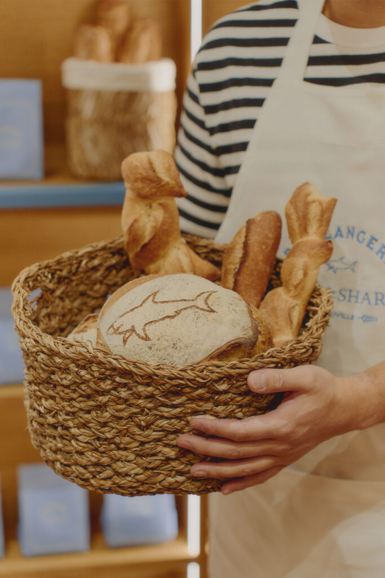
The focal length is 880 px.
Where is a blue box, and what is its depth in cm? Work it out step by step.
Pixel: (51, 513)
Edges: (32, 464), (65, 551)
Apparent size = √((65 - 32)² + (551 - 464)²) = 93 px
Actual size ≈ 20.7 cm
Distance from the camera = focal length × actual size / apparent size = 880 × 20.7 / 93 = 195.9 cm
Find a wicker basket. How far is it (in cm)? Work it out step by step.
Pixel: (121, 393)
Edges: (22, 349), (273, 407)
Apparent size = √((273 - 22)² + (407 - 349)²) = 258 px
Actual size ≈ 30.0 cm
Distance from the camera = focal length × actual size / apparent size = 880 × 30.0 / 258 = 102.3 cm
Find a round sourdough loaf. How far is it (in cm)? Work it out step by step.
Pixel: (175, 320)
Edges: (99, 318), (257, 324)
Apparent size = √((257 - 99)² + (324 - 318)²) = 158 px
Actual size ≈ 18.1 cm
Distance from the camera = focal length × actual size / apparent size = 880 × 18.1 / 158 = 100.8 cm
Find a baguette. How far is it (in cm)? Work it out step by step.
Pixel: (299, 262)
Edges: (279, 346), (317, 189)
Apparent size = √((317 - 279)² + (346 - 189)²) = 162 px
Actual size ≈ 21.0 cm
Distance from the camera = focal length × actual size / apparent size = 880 × 21.0 / 162 = 114.1 cm
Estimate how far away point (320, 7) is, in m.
1.30
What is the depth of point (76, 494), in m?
1.97
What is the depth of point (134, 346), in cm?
99.0
